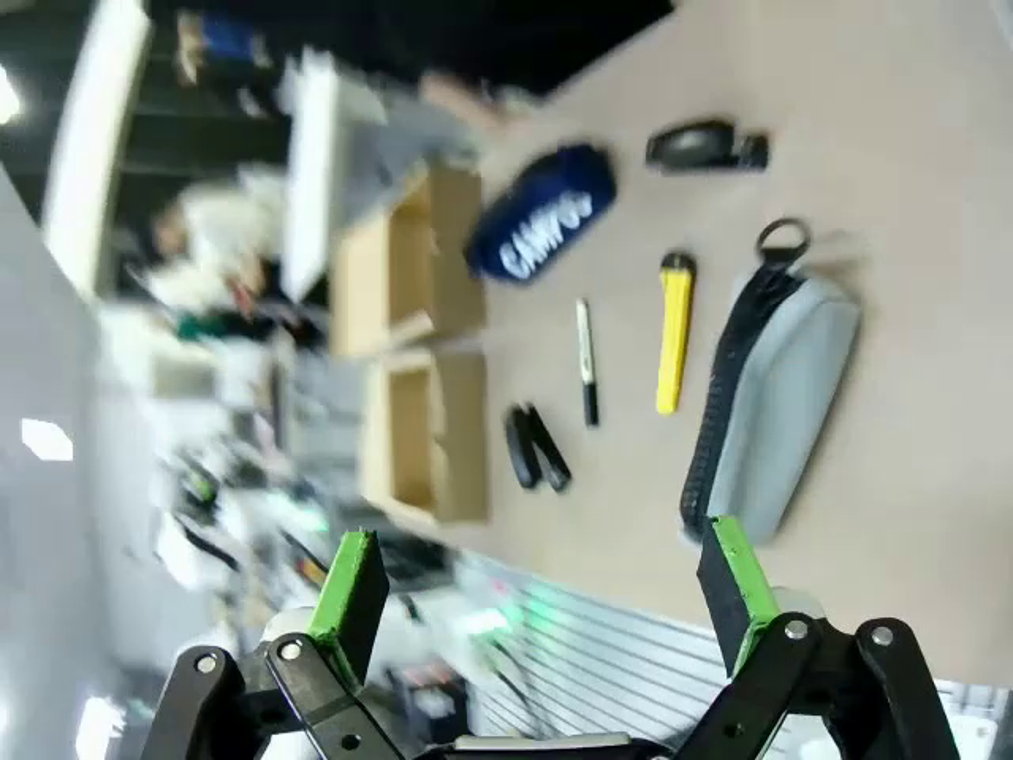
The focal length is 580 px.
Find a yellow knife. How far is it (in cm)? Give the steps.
Position in the image: (675, 330)
Endpoints: (673, 412), (679, 251)
Span in the image = √((679 - 673)² + (412 - 251)²) = 161 px
Physical span ≈ 14.6 cm
Depth = focal length · physical span / span in the image = 580 · 14.6 / 161 = 52.6 cm
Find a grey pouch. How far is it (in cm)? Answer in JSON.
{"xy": [776, 404], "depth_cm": 36.1}
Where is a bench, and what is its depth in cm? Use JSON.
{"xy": [918, 238], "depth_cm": 30.9}
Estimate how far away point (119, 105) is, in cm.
452.4
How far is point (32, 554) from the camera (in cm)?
269.6
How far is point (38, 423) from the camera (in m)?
3.13
